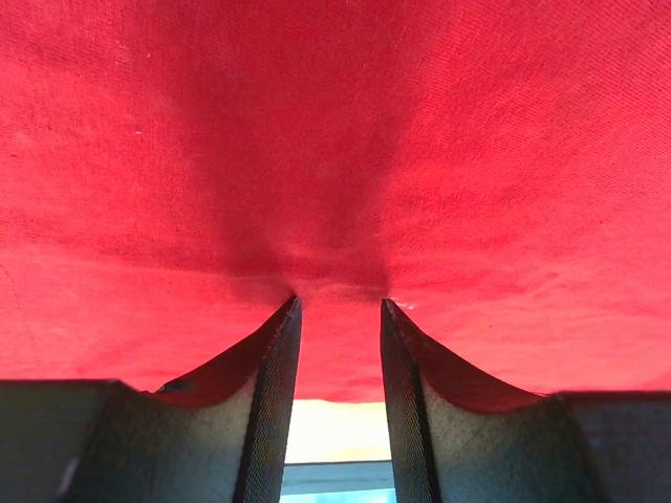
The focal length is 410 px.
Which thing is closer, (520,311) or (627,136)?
(627,136)

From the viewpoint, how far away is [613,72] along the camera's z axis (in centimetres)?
8.6

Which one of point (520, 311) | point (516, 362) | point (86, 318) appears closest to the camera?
point (86, 318)

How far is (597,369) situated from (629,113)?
7.40 inches

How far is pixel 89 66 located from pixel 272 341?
6.9 centimetres

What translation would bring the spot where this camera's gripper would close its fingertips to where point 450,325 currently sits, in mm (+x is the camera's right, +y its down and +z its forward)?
(46, 9, 22)

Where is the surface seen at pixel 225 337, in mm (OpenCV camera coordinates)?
(-46, 33, 159)

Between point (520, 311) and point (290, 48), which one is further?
point (520, 311)

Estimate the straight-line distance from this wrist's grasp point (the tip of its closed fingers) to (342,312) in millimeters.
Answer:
5

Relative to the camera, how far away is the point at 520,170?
106mm

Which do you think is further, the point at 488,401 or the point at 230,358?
the point at 230,358

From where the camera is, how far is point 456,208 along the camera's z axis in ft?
0.376

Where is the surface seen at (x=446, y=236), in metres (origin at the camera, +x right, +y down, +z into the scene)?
(0.031, -0.006, 0.124)

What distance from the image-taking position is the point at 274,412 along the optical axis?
0.091 m

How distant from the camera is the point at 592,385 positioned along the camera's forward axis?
0.256m

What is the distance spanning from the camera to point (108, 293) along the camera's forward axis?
130 mm

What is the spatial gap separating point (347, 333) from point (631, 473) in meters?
0.140

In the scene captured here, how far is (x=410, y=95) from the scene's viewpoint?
0.283 feet

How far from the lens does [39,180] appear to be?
93 millimetres

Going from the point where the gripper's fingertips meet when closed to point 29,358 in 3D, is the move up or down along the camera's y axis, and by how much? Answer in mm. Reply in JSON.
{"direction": "down", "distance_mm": 20}

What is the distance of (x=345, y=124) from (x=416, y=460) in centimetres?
7.0

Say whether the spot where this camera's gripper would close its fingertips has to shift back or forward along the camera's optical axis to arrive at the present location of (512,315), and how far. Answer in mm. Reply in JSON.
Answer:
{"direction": "forward", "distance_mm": 20}

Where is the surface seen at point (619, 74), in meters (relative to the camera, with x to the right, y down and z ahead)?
(0.059, -0.038, 0.087)

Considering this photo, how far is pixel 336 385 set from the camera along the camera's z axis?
211mm

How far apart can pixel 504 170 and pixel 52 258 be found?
12.6 centimetres

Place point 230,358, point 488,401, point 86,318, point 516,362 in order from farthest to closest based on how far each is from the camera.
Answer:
point 516,362 → point 86,318 → point 230,358 → point 488,401

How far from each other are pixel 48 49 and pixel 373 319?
0.125 meters
